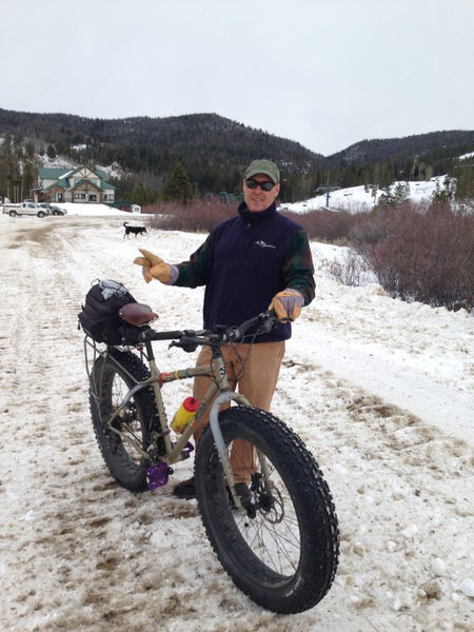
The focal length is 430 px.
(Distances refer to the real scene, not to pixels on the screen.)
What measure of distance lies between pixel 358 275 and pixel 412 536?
9.49 metres

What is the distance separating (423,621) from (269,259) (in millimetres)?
1975

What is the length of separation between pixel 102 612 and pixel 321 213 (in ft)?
78.8

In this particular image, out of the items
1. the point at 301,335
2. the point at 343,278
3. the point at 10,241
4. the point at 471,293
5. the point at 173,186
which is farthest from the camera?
the point at 173,186

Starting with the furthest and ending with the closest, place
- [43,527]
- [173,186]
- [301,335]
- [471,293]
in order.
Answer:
[173,186] > [471,293] > [301,335] > [43,527]

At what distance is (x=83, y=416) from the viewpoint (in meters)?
3.99

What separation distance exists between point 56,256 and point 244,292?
12.6 m

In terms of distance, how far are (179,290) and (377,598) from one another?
25.7 feet

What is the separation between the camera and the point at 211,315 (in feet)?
9.16

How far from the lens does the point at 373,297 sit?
8.77 m

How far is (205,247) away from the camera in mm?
2885

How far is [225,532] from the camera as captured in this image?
7.38 feet

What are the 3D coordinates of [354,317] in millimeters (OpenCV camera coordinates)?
(2091, 28, 7621)

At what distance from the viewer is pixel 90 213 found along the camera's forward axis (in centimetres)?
5775

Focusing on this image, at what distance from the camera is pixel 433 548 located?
2457 millimetres

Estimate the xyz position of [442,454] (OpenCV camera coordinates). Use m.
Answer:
(1.65, 1.11, 3.42)

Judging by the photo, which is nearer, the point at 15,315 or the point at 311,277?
the point at 311,277

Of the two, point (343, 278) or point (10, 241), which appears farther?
point (10, 241)

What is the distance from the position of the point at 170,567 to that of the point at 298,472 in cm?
107

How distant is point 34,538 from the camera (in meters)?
2.48

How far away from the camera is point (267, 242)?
253 cm

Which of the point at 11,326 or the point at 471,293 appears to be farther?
the point at 471,293

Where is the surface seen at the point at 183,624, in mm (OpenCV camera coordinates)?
(-247, 1430, 1986)
